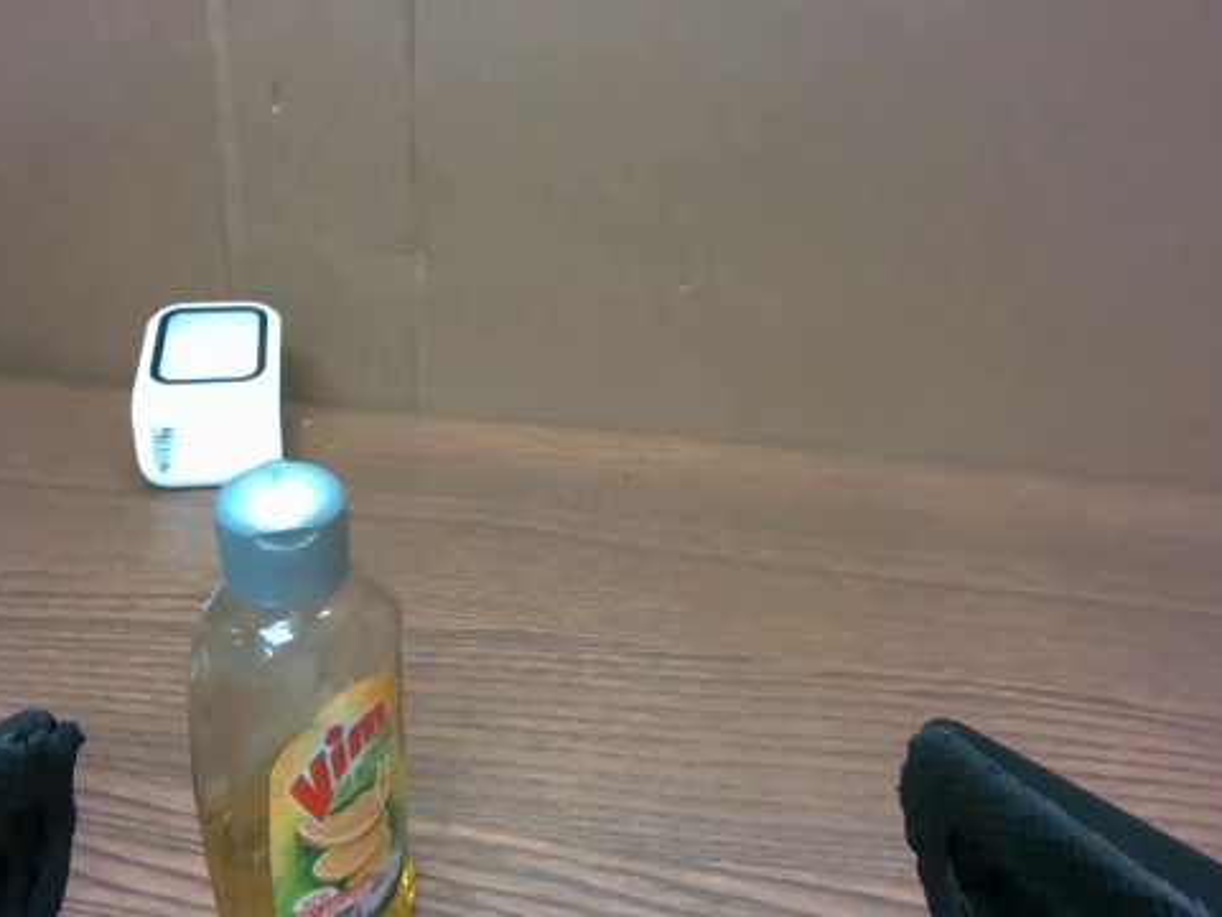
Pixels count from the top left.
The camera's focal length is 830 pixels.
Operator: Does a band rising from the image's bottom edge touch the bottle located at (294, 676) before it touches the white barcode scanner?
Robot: yes
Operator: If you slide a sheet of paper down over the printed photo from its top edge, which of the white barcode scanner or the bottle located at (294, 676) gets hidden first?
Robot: the white barcode scanner
